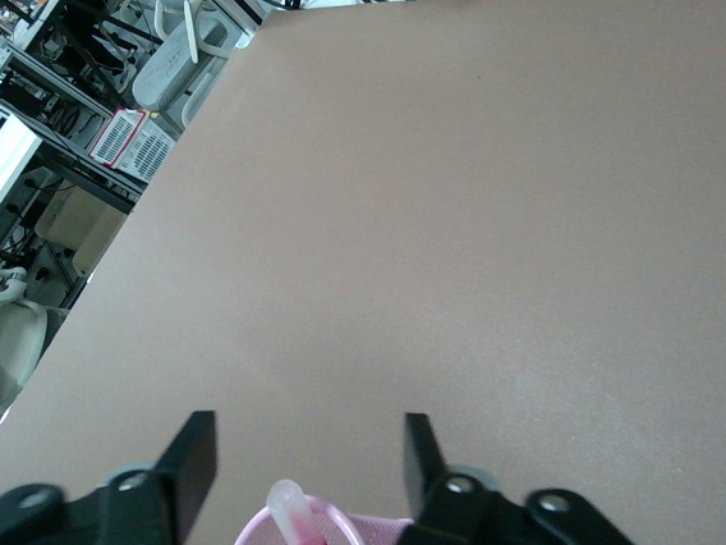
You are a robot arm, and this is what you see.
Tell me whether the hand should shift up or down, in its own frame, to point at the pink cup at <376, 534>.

down

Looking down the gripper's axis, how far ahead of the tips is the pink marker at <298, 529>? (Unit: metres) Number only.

0.018

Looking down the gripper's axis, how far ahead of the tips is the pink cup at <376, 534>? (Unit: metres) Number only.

0.046

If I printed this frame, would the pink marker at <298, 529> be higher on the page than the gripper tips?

no

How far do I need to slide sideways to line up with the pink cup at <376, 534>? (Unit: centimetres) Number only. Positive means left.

-2.6

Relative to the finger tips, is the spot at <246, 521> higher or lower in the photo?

lower

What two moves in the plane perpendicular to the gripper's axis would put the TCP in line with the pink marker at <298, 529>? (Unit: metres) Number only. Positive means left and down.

[0.005, 0.038]

